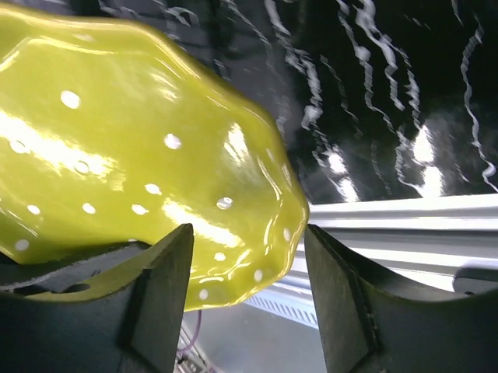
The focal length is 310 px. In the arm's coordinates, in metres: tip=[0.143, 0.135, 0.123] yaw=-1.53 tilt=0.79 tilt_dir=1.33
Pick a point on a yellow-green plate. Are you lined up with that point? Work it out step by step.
Yellow-green plate: at (128, 143)
Where the gripper would land if lowered vertically: (272, 211)
Error right in the picture ≈ -0.060 m
Error up in the picture ≈ 0.034 m
Picture right, in the arm's axes = (cos(yaw), sin(yaw)) = (cos(-1.53), sin(-1.53)) = (0.041, -0.999)
Picture up, in the arm's axes = (-sin(yaw), cos(yaw)) = (0.999, 0.041)
Move = error right × picture right + error up × picture up = -0.060 × (0.041, -0.999) + 0.034 × (0.999, 0.041) = (0.032, 0.061) m
Target = tip + move = (0.143, 0.135) + (0.032, 0.061) = (0.175, 0.196) m
Length of the move = √(0.032² + 0.061²) = 0.069 m
Lined up (within 0.02 m)? 0.069 ≥ 0.02, so no
